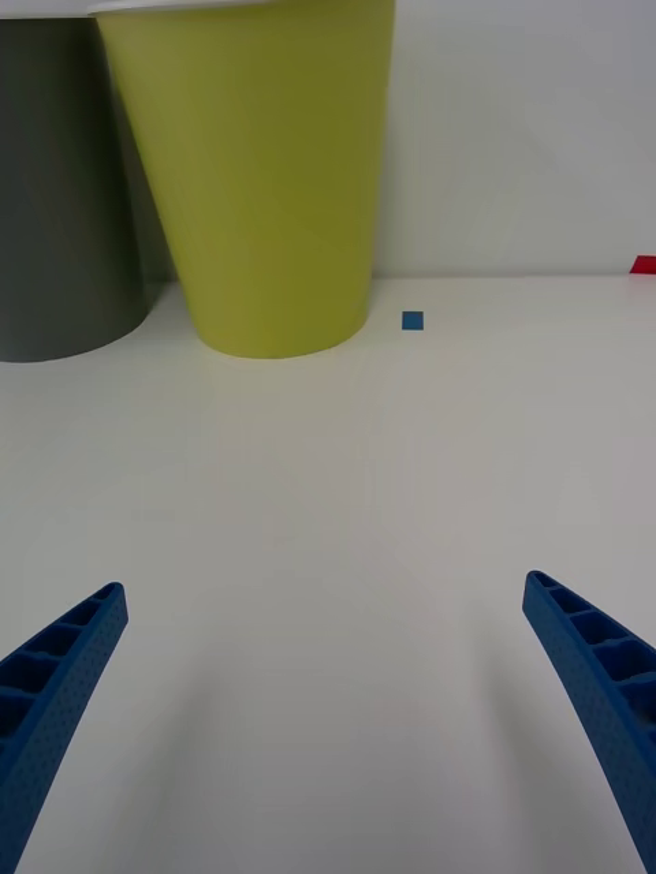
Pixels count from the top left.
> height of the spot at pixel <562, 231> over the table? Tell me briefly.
The spot at pixel <562, 231> is 5cm above the table.
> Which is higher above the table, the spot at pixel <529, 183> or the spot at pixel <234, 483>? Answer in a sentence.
Of the spot at pixel <529, 183> and the spot at pixel <234, 483>, the spot at pixel <529, 183> is higher.
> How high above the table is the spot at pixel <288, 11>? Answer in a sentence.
Relative to the table, the height of the spot at pixel <288, 11> is 22cm.
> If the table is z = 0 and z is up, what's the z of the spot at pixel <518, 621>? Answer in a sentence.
Measured up from the table, the spot at pixel <518, 621> is at 0cm.
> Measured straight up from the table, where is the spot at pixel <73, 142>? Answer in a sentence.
Measured up from the table, the spot at pixel <73, 142> is at 16cm.
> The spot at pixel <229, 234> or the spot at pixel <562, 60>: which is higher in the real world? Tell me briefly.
The one that's higher is the spot at pixel <562, 60>.
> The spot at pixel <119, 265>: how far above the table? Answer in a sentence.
Measured up from the table, the spot at pixel <119, 265> is at 6cm.
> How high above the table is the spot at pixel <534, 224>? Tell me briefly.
The spot at pixel <534, 224> is 5cm above the table.
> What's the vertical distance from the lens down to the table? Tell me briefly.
The lens's height over the table is 21cm.
